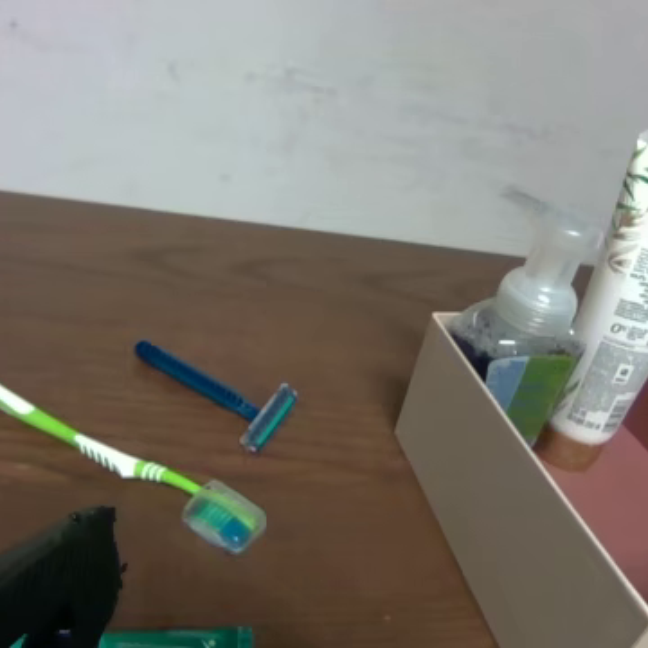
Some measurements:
Compared with the jaws, the blue handle at <152, 353> is further to the left in the image.
To reach the green toothbrush at <224, 515>, the box at <558, 537> would have to move horizontally in the image, toward the left.
In image terms, the vertical direction the blue handle at <152, 353> must move to reach the green toothbrush at <224, 515> is down.
Pushing the box at <558, 537> to the blue handle at <152, 353> moves it, in depth from the camera, farther
Vertical direction in the photo, the blue handle at <152, 353> to the box at <558, 537>: down.
